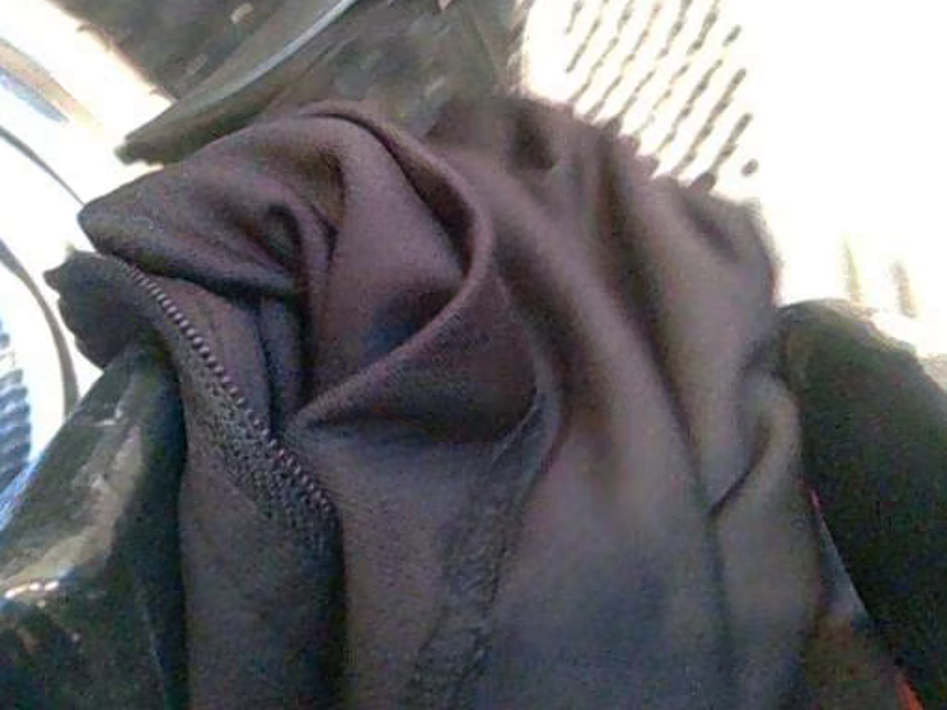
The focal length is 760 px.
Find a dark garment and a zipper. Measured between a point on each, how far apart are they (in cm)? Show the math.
Dark garment: at (493, 476), depth ≈ 7.4 cm
Zipper: at (286, 466), depth ≈ 6.9 cm
Offset in the image plane ≈ 1.9 cm
Depth offset = 7.4 - 6.9 = 0.5 cm
Straight-line distance = sqrt(offset in the image plane^2 + depth offset^2) = sqrt(1.9^2 + 0.5^2) = 2.0 cm
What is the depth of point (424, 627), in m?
0.065
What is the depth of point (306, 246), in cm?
8.1
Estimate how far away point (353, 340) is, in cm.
7.7
